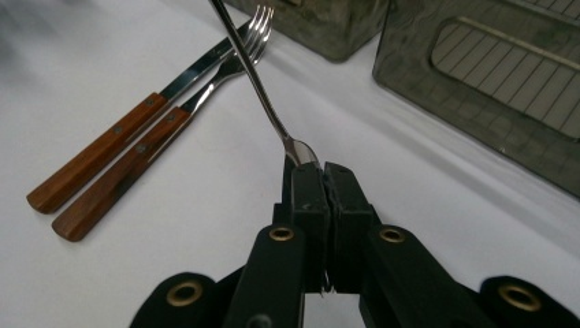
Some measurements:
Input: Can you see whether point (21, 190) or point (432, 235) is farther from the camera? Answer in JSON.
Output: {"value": "point (21, 190)"}
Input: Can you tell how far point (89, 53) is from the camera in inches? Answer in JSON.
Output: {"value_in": 9.7}
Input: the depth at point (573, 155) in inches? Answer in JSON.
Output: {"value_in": 5.5}
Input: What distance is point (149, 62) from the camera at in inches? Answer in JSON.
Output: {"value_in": 9.2}
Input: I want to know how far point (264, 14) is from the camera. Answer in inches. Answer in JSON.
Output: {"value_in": 9.3}
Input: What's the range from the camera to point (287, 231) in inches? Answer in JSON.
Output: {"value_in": 2.8}
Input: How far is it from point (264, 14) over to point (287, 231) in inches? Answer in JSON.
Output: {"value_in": 8.4}
